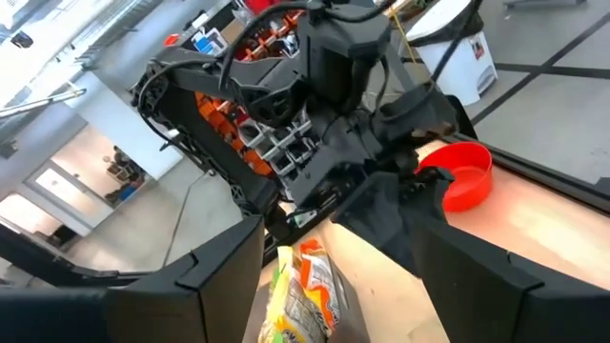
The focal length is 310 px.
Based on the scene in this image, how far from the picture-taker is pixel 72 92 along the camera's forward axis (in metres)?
4.521

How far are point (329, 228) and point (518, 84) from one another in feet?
6.418

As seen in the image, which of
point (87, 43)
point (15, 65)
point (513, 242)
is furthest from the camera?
point (87, 43)

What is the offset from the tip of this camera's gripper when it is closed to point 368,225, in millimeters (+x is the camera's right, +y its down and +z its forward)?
(38, 22, 133)

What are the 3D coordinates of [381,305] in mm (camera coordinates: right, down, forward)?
(104, 183, 425)

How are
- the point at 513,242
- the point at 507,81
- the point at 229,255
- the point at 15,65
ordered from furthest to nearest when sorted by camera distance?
1. the point at 15,65
2. the point at 507,81
3. the point at 513,242
4. the point at 229,255

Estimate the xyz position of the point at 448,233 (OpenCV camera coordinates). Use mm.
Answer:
(40, 17, 86)

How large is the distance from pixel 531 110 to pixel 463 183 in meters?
1.608

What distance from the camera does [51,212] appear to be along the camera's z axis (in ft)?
15.734

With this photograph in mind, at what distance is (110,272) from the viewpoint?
615 millimetres

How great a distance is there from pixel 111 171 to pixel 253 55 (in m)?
4.173

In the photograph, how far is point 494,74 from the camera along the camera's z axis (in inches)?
81.53

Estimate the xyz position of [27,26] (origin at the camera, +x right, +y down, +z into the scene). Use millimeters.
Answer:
(-3175, -1676, 3480)

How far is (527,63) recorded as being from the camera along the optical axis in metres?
2.017

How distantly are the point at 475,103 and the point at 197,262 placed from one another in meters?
2.364

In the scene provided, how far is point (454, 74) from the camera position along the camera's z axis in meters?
1.943

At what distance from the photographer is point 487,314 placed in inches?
2.67

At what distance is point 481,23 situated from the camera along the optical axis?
1917mm

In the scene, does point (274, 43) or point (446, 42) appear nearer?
point (446, 42)

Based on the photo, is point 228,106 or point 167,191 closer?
point 228,106

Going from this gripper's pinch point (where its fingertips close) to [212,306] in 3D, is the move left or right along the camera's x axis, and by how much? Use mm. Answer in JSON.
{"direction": "left", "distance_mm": 30}

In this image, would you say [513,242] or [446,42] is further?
[446,42]

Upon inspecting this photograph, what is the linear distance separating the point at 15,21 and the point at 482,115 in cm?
443.6

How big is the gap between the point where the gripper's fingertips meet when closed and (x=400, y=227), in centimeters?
13.6

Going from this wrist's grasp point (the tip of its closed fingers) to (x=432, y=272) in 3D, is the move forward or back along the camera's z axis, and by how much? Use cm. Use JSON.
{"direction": "back", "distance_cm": 1.9}

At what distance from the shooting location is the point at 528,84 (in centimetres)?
186.7

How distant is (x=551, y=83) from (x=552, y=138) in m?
0.490
